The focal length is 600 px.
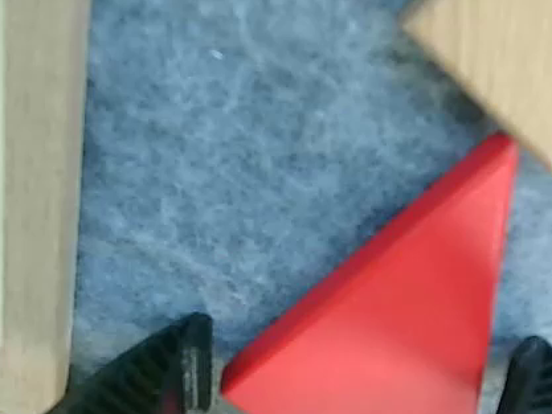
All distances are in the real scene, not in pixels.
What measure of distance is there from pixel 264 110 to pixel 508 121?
38 millimetres

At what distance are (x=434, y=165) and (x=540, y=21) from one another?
28mm

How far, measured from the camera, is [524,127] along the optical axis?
0.094 m

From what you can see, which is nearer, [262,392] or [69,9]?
[69,9]

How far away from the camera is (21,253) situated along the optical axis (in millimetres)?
100

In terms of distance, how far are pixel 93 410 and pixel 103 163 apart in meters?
0.041

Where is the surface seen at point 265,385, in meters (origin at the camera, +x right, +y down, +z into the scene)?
(-0.002, 0.034, 0.113)

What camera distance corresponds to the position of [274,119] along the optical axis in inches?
3.97

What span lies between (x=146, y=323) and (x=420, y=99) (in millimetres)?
66

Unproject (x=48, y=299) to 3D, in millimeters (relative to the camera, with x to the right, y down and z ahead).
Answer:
(-40, 16, 104)

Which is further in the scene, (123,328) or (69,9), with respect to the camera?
(123,328)

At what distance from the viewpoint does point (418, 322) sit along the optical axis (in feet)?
0.345

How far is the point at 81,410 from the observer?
88mm

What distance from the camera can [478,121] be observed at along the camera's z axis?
0.101 m

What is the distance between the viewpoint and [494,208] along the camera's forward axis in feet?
0.321

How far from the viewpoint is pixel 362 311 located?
0.104 metres

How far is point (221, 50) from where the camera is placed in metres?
0.096

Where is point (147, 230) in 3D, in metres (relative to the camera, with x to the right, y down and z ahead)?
(-0.024, 0.004, 0.109)

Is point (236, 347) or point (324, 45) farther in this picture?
point (236, 347)

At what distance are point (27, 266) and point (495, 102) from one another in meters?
0.081
